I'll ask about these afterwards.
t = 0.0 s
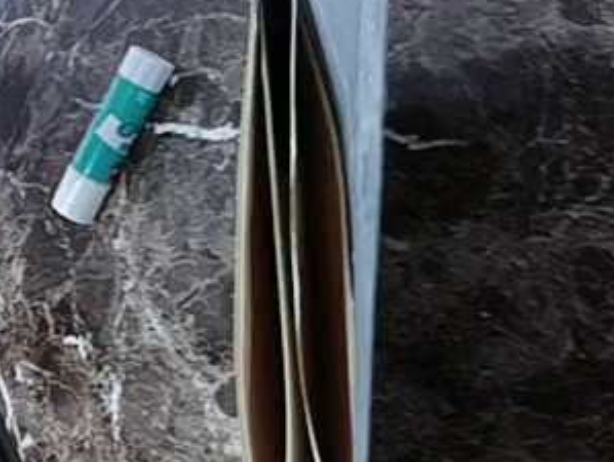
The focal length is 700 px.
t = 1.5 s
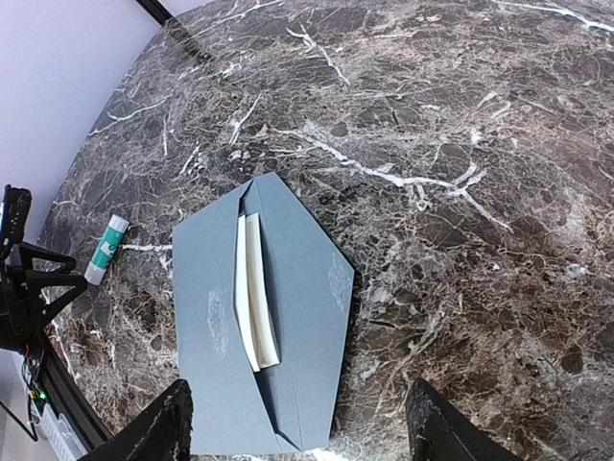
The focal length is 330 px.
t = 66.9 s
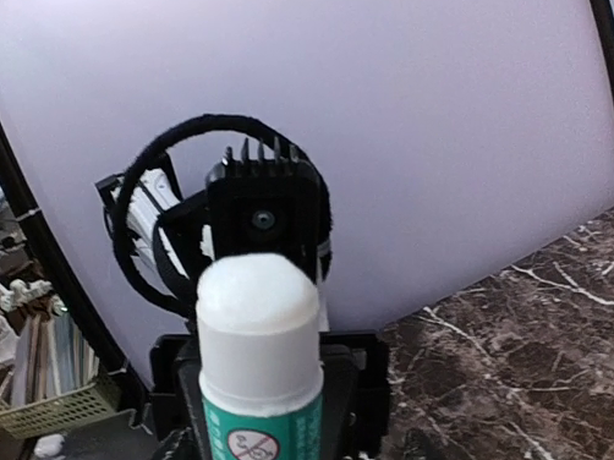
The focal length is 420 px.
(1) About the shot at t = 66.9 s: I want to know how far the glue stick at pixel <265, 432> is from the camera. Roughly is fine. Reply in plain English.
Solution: The camera is 7 cm from the glue stick at pixel <265, 432>.
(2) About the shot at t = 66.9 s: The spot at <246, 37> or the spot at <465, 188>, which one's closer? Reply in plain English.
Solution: The closer one is the spot at <246, 37>.
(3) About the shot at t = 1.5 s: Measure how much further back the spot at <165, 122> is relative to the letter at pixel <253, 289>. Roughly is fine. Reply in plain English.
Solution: My estimate is 18 cm.
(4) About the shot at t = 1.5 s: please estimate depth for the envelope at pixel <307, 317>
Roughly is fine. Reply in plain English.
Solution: Roughly 22 cm from the viewpoint.
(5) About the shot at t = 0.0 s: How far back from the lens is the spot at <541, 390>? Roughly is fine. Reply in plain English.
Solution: The spot at <541, 390> sits about 17 cm away.
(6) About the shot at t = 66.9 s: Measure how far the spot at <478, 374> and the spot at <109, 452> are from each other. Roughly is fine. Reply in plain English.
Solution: Roughly 53 cm.
